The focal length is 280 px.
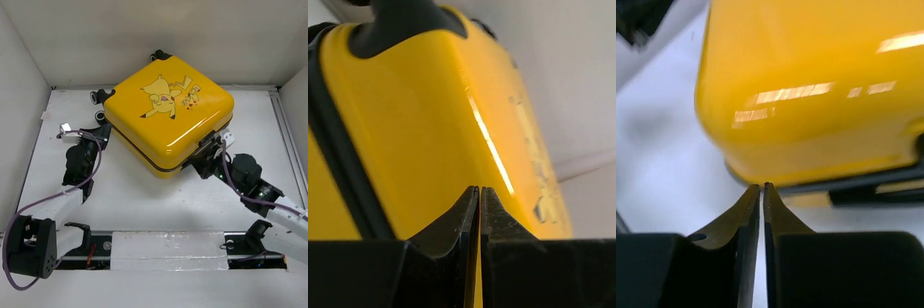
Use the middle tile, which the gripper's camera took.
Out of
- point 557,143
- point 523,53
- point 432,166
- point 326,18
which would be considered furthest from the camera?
point 557,143

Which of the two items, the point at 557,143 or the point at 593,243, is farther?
the point at 557,143

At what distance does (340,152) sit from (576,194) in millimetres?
858

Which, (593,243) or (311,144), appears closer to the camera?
(593,243)

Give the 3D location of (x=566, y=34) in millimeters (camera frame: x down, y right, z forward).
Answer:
(-239, 207, 545)

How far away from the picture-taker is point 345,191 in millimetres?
244

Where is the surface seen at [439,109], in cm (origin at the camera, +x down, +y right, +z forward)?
(-3.3, -1.6, 21.5)

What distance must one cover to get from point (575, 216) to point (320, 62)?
86.4cm

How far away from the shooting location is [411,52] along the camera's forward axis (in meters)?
0.218

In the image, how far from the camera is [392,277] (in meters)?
0.033

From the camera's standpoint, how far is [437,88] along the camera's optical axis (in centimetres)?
21.4

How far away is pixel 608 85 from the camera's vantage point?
664 mm

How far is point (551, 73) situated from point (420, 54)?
48.3 cm

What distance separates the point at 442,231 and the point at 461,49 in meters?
0.182

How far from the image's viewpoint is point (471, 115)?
0.698 ft

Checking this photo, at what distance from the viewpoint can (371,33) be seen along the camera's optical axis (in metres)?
0.232

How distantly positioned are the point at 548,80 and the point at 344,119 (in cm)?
52.2

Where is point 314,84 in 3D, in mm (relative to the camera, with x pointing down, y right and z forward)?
(-55, -116, 236)

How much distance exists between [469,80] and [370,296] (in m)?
0.207

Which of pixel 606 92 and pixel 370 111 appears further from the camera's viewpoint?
pixel 606 92

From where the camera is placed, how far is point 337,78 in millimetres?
232

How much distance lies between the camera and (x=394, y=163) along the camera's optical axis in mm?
228

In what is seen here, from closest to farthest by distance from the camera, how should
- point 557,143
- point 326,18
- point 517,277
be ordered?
point 517,277 → point 326,18 → point 557,143
